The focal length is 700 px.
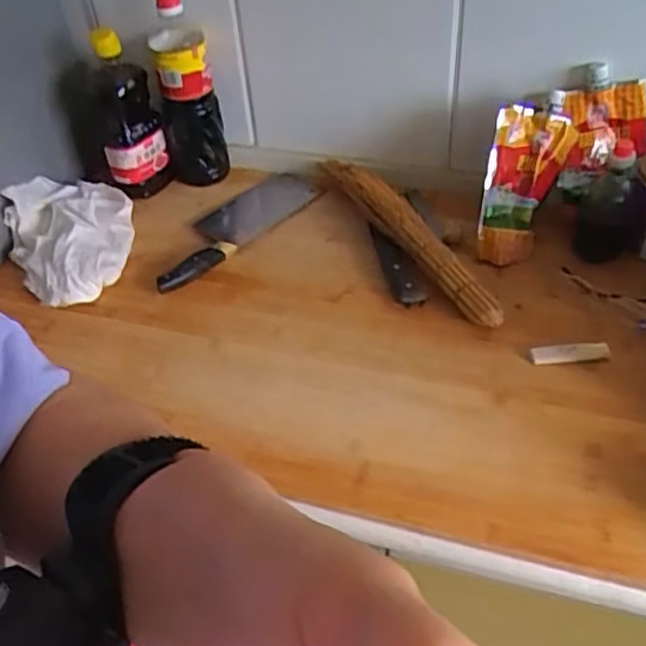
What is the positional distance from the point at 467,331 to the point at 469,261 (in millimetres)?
120

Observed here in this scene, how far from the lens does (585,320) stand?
0.838 m

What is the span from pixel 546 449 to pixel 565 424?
0.125 feet

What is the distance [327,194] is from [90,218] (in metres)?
0.329

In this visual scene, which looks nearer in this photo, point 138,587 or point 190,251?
point 138,587

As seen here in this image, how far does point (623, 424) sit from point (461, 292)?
0.228m

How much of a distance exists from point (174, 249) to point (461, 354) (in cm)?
42.0

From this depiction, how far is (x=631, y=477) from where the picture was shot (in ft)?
2.183

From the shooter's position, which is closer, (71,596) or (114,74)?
(71,596)

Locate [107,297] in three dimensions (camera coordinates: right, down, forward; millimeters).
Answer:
(-275, -33, 897)

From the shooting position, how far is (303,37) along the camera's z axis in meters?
0.900

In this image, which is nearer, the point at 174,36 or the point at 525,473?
the point at 525,473

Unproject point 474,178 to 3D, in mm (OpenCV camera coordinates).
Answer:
(213, -203, 983)

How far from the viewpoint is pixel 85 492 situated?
0.245m

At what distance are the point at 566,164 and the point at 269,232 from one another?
0.405 meters

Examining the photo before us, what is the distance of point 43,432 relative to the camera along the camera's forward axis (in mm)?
282

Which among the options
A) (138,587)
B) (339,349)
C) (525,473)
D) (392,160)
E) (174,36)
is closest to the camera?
(138,587)

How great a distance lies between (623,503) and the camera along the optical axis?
2.123 ft

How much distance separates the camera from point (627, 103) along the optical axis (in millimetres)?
841

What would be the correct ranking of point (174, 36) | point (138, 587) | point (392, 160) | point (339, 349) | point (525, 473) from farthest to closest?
1. point (392, 160)
2. point (174, 36)
3. point (339, 349)
4. point (525, 473)
5. point (138, 587)

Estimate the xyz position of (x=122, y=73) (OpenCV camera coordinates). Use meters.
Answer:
(-0.269, -0.335, 0.945)

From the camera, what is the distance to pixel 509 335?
806 millimetres

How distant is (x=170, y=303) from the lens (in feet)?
2.933
